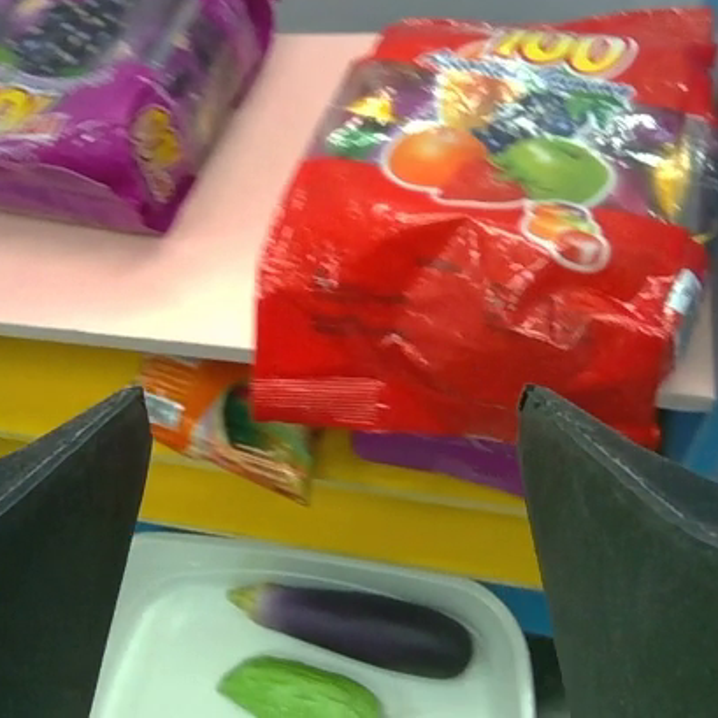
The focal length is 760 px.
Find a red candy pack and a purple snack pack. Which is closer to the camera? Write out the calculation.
Red candy pack: pixel (485, 257), depth ≈ 22.5 cm
Purple snack pack: pixel (51, 122), depth ≈ 31.1 cm
Comparison: 22.5 < 31.1
Answer: red candy pack
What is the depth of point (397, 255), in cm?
23.3
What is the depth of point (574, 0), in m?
0.529
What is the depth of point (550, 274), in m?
0.220
